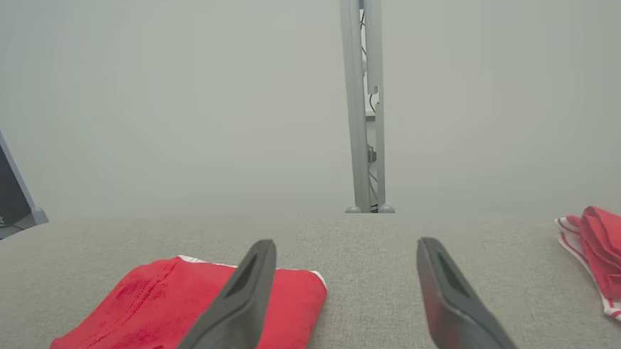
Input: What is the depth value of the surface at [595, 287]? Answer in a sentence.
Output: The surface at [595, 287] has a depth from the camera of 0.269 meters.
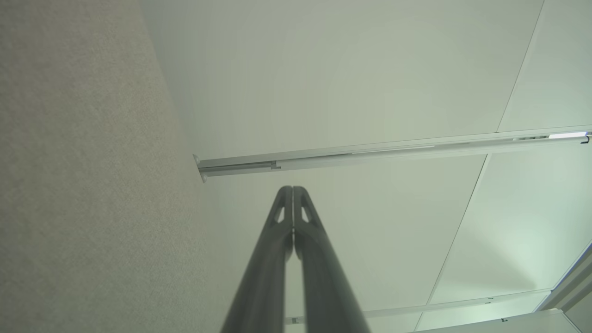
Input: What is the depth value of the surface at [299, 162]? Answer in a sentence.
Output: The surface at [299, 162] has a depth from the camera of 0.770 meters.
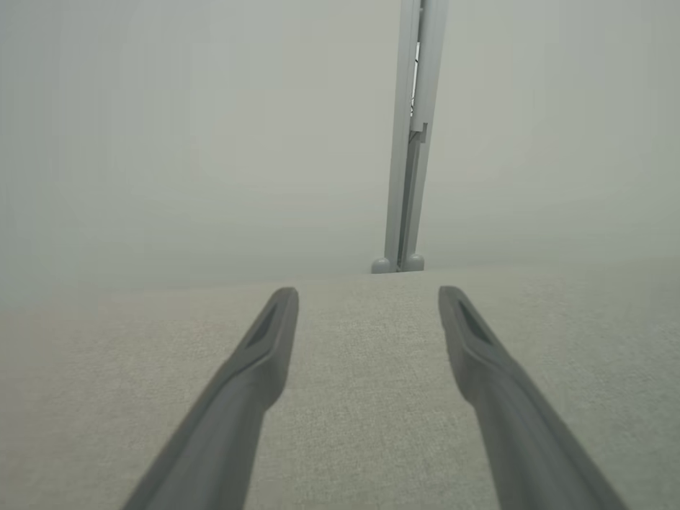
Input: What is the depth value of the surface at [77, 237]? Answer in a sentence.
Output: The surface at [77, 237] has a depth from the camera of 0.617 meters.
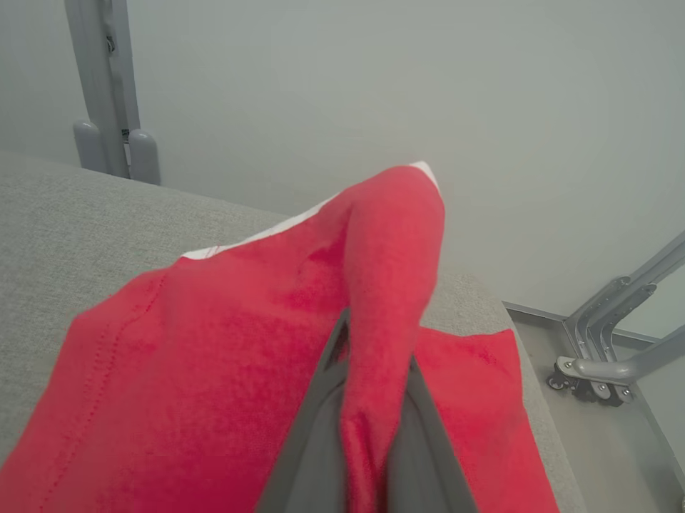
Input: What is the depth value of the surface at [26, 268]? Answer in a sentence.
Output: The surface at [26, 268] has a depth from the camera of 0.222 meters.
